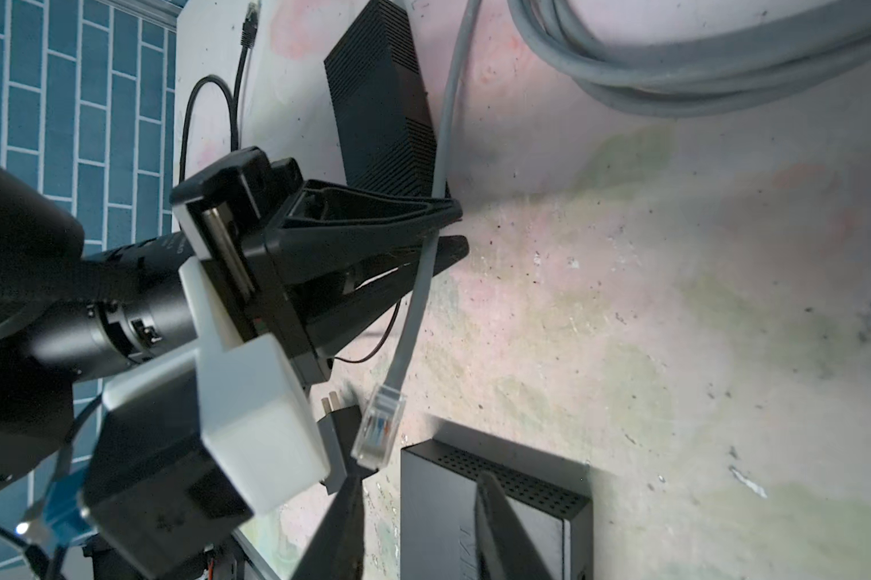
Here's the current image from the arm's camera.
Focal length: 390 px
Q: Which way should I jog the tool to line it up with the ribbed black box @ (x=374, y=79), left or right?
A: The ribbed black box @ (x=374, y=79)? left.
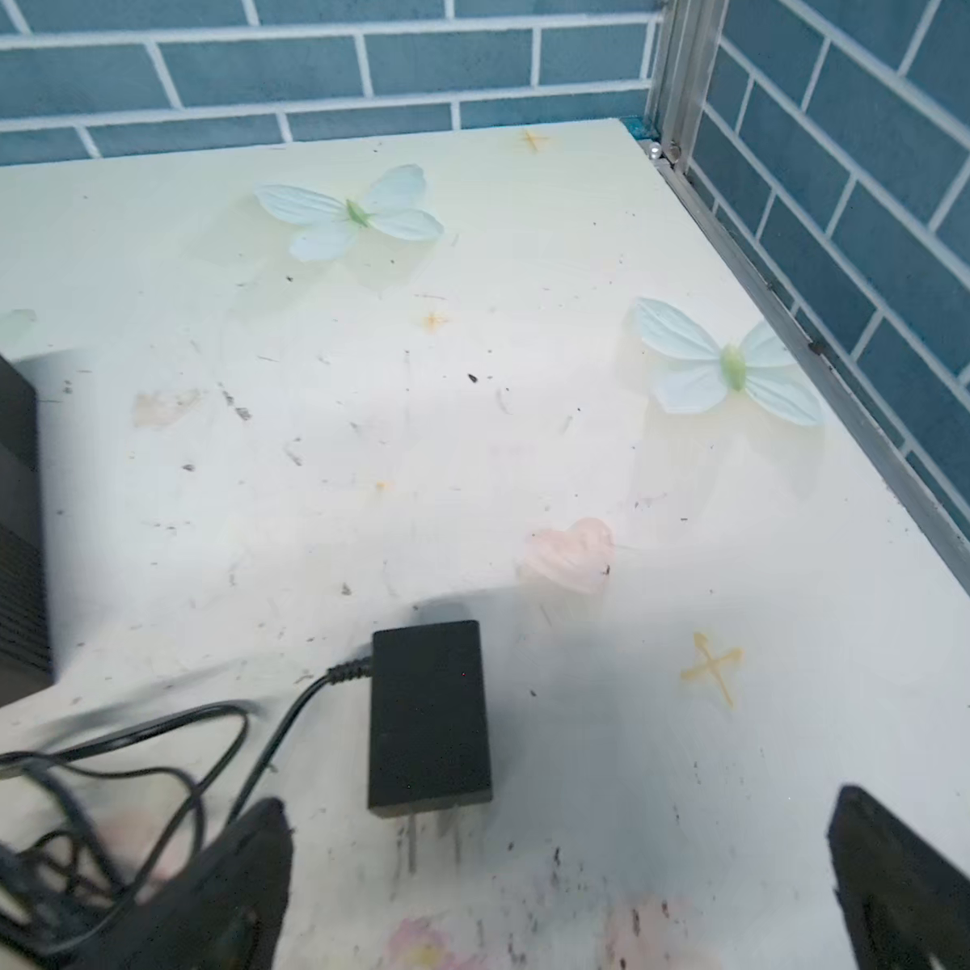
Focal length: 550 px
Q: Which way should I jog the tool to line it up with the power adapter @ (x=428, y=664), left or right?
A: The power adapter @ (x=428, y=664)? left.
